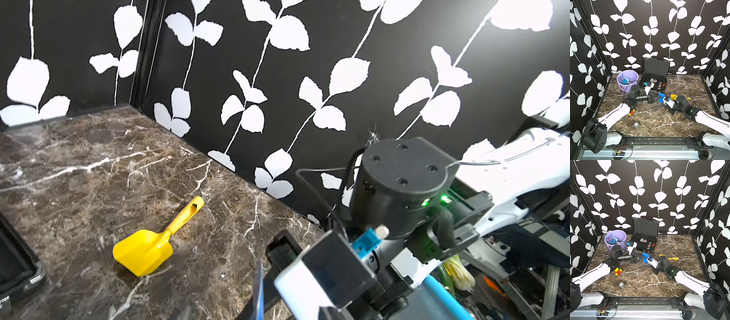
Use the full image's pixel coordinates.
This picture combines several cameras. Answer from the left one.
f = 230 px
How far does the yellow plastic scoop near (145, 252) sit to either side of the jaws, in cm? left 17 centimetres
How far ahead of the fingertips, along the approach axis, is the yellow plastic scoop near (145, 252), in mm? about 217 millimetres
